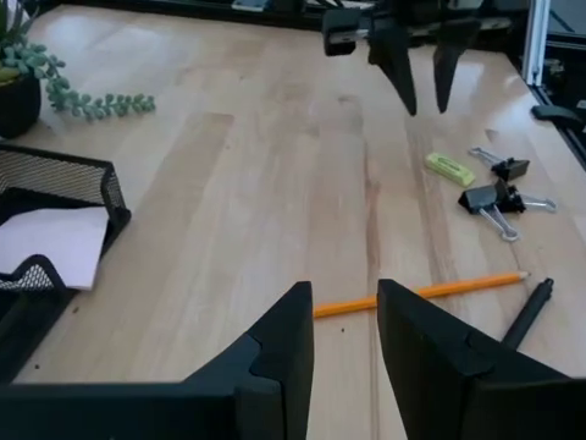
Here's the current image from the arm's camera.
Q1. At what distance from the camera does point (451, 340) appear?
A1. The range from the camera to point (451, 340) is 6.9 cm.

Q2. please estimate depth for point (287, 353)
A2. The distance between the lens and point (287, 353) is 6.6 cm.

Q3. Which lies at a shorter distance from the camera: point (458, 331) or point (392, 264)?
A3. Of point (458, 331) and point (392, 264), the camera is closer to point (458, 331).

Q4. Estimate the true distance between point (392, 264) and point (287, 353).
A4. Going straight from point (392, 264) to point (287, 353) covers 24.1 cm.

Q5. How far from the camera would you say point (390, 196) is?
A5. The distance between the camera and point (390, 196) comes out to 35.0 cm.

